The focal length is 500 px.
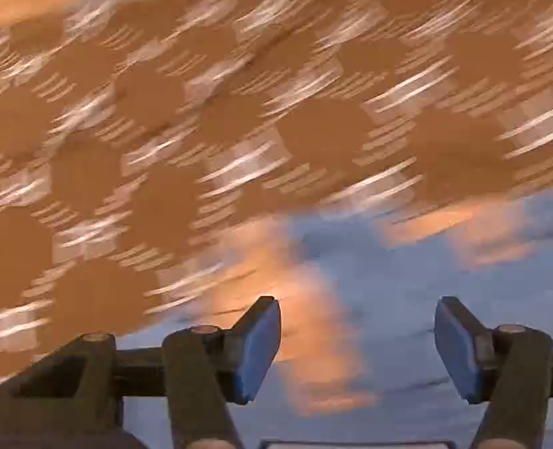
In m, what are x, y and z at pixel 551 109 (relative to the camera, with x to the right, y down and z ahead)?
(0.144, -0.060, 0.231)

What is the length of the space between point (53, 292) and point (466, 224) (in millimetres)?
206

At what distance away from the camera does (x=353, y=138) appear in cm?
25.6

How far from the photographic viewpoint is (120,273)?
250mm

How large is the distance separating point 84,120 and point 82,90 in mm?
29

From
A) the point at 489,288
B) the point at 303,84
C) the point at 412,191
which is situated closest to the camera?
the point at 489,288

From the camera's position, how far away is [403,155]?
24.1cm

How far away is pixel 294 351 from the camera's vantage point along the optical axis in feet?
0.66

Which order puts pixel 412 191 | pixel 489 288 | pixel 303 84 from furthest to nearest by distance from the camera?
pixel 303 84 → pixel 412 191 → pixel 489 288

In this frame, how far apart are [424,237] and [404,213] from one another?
0.63 inches

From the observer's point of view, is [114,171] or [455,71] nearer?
[455,71]

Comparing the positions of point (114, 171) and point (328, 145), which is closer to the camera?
point (328, 145)

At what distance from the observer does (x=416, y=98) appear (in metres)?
0.26

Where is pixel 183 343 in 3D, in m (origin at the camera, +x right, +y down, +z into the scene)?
(-0.020, 0.025, 0.103)

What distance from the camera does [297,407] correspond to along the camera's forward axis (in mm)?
186

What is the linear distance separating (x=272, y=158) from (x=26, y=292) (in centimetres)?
15.1

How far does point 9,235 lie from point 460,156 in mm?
252

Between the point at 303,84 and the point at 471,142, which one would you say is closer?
the point at 471,142

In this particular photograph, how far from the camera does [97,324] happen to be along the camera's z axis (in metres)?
0.23

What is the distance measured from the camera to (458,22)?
281 millimetres

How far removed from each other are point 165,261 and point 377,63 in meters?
0.17

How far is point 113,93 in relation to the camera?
333mm

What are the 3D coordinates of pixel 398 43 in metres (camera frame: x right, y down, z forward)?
(0.074, -0.113, 0.292)
